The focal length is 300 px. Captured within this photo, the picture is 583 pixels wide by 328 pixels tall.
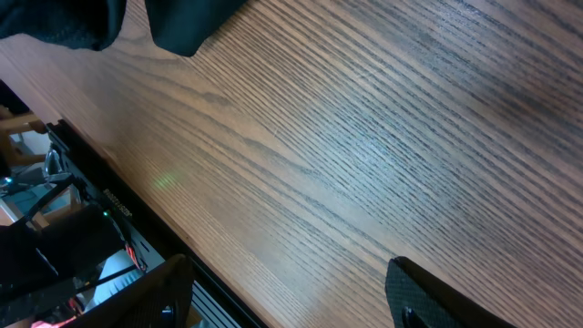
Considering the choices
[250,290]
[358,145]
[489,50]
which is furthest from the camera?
[250,290]

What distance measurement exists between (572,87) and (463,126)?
0.112ft

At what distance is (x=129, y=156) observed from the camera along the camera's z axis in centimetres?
31.1

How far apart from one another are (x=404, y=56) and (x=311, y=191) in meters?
0.095

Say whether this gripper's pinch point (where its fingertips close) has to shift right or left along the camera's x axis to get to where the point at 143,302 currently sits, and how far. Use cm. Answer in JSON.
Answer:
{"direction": "left", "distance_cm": 3.2}

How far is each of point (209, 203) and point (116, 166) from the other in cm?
16.1

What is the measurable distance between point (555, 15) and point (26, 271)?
0.381 m

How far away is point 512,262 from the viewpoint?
13.3cm

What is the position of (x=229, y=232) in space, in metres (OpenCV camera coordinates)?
(-0.053, 0.062, 0.262)

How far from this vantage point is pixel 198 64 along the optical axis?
0.194 meters

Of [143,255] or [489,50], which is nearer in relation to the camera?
[489,50]

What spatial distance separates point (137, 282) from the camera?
0.071 m

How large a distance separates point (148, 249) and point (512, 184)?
33.0cm

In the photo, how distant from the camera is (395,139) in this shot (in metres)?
0.140

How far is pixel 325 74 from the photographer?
14.6 centimetres

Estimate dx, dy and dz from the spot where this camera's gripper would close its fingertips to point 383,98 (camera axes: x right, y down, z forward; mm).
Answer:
(43, -64, 40)

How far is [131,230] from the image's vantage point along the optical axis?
1.065 ft

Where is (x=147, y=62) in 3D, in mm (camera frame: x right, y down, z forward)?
(-108, -77, 225)

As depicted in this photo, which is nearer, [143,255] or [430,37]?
[430,37]

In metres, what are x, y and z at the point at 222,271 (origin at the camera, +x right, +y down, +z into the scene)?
(-0.068, 0.111, 0.302)

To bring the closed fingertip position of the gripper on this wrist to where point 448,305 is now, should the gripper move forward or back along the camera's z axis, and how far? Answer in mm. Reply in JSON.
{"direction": "back", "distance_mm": 34}

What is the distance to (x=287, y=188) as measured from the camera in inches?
7.69

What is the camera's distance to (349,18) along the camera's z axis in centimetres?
12.8

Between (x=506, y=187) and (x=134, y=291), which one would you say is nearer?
(x=134, y=291)

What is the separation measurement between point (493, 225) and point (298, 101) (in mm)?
110

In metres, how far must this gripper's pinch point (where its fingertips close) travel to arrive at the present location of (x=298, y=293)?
0.164

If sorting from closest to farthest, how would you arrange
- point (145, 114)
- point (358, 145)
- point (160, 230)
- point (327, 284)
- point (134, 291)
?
point (134, 291)
point (358, 145)
point (327, 284)
point (145, 114)
point (160, 230)
